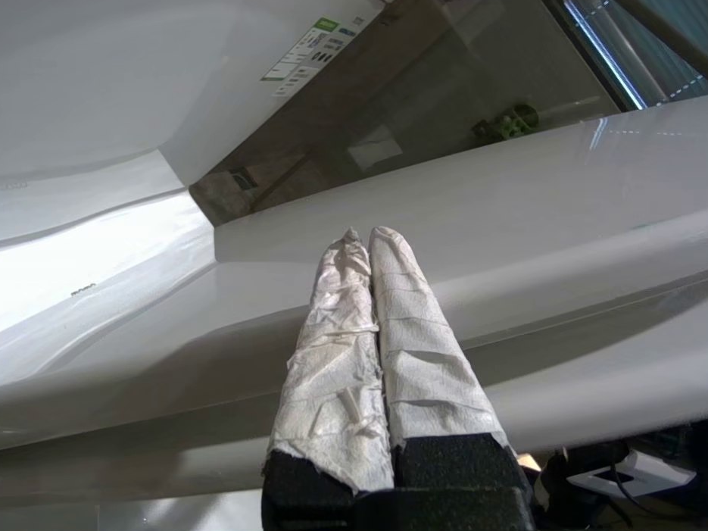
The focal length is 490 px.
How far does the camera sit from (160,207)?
44.4 cm

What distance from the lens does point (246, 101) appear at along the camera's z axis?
38.1cm

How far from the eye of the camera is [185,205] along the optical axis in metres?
0.47

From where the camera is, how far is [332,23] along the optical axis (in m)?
0.35

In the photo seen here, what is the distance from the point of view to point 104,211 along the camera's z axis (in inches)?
15.16

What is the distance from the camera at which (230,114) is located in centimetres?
38.3

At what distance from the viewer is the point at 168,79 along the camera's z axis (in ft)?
0.94
